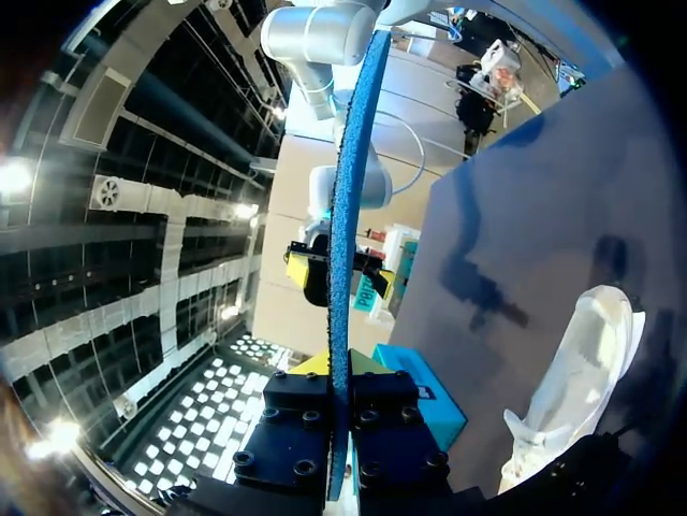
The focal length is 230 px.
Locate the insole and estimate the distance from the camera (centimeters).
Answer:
(344, 215), 6.9 centimeters

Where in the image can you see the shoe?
(580, 367)

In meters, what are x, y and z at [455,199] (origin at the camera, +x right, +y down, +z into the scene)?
(0.380, -0.214, 0.668)

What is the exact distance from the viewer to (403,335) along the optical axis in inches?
32.75

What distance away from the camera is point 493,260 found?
1.357 ft

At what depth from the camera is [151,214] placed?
3.65 metres

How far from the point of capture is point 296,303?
2.43 m

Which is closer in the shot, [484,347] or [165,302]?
[484,347]

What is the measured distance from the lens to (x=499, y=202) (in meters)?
0.42

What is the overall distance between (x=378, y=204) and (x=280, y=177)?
183.2 centimetres

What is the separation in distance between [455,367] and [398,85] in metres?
2.61

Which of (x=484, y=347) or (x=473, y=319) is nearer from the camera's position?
(x=484, y=347)

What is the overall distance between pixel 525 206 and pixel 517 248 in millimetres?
86

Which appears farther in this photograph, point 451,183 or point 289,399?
point 451,183

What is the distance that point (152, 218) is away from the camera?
3720 millimetres

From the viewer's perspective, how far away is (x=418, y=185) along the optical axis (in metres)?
2.00

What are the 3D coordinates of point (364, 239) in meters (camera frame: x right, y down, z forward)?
(0.218, -0.232, 2.142)

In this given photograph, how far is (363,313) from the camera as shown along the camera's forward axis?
7.925ft

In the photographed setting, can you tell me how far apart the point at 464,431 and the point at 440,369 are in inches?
7.86
